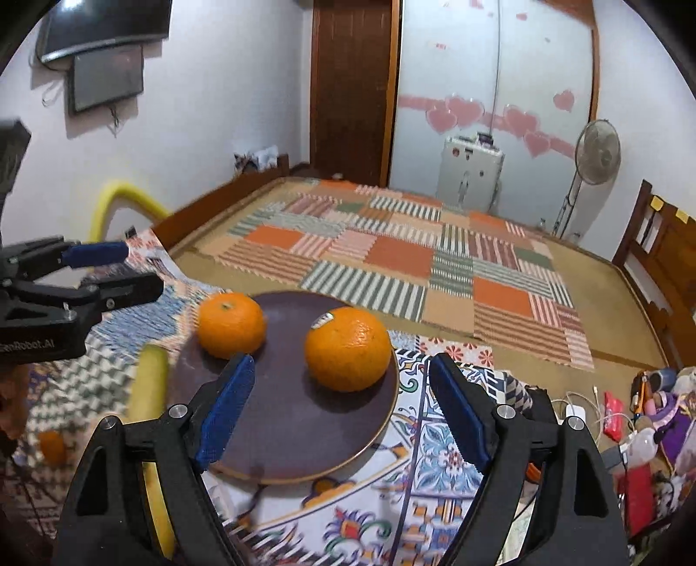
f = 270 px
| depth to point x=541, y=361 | 45.9 cm |
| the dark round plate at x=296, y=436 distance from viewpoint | 17.8 cm |
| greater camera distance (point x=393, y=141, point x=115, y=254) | point x=393, y=141 |
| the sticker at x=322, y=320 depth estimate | 20.4 cm |
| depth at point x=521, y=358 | 46.8 cm |
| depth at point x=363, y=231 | 85.4 cm |
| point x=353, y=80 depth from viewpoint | 196.4 cm |
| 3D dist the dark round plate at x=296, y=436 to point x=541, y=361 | 55.9 cm |
